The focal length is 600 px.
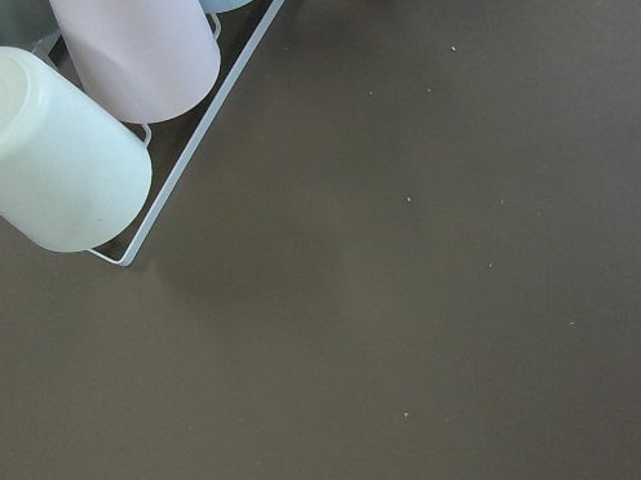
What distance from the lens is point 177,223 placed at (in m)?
0.393

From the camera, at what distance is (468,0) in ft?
1.363

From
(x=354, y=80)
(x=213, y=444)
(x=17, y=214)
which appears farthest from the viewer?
(x=354, y=80)

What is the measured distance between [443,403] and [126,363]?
198 mm

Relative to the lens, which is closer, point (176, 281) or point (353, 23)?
point (176, 281)

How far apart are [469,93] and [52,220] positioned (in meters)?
0.273

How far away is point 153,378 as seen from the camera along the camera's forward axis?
37.6cm

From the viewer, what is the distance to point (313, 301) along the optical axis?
1.252ft

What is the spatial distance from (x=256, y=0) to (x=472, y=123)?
0.172 m

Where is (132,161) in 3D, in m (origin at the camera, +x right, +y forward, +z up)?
(-0.092, 0.292, 0.038)

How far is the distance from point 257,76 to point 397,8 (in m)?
0.109

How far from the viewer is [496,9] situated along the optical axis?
16.28 inches

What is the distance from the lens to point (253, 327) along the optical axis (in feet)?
1.246

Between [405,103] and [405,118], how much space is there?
0.010 meters

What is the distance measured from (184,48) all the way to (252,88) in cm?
12.4

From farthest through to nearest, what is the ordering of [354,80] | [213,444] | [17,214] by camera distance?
[354,80]
[213,444]
[17,214]

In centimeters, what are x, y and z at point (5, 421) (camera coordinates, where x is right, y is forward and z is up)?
(-19.5, 37.3, -11.2)

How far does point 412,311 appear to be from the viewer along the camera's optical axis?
1.243ft

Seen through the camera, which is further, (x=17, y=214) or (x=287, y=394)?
(x=287, y=394)

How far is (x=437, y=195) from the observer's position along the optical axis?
1.284ft

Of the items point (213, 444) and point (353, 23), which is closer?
point (213, 444)

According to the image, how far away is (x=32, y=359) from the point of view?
380 millimetres

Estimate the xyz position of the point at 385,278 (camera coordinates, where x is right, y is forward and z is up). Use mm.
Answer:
(41, 383, -24)
